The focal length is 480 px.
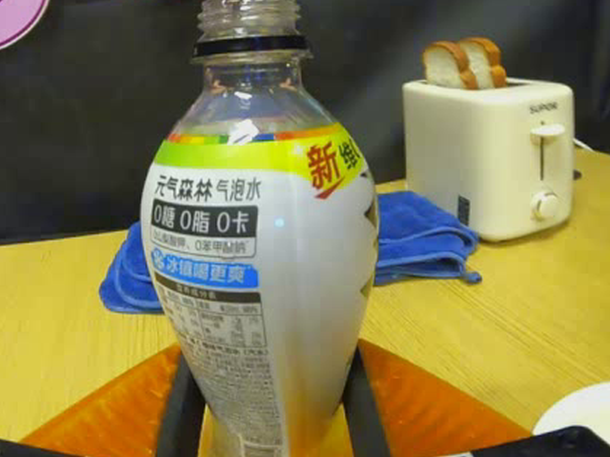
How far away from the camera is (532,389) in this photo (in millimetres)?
247

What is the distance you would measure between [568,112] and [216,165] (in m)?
0.43

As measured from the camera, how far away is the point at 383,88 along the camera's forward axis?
0.66m

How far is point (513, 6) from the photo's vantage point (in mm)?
631

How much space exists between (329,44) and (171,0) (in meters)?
0.24

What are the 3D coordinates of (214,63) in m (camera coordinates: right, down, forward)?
(-0.020, -0.041, 0.094)

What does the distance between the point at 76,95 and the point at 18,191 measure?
0.18 m

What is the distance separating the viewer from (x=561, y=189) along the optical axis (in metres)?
0.42

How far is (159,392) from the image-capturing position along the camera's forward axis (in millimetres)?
115

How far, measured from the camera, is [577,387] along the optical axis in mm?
235

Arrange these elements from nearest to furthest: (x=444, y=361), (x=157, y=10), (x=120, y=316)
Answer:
(x=444, y=361)
(x=120, y=316)
(x=157, y=10)

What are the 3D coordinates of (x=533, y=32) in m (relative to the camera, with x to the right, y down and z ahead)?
(0.397, -0.351, 0.652)

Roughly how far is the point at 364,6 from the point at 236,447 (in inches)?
25.82

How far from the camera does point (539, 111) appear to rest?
0.38 metres

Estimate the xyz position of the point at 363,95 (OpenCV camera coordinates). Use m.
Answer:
(0.089, -0.220, 0.657)

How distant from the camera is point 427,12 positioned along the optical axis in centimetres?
62.3

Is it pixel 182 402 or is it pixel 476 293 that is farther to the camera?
pixel 476 293

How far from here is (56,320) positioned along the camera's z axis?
371 millimetres

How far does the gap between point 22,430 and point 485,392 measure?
289 millimetres

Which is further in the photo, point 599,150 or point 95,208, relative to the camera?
point 599,150

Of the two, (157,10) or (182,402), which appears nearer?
(182,402)

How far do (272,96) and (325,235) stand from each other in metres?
0.04

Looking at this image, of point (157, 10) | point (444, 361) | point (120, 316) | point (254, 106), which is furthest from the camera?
point (157, 10)
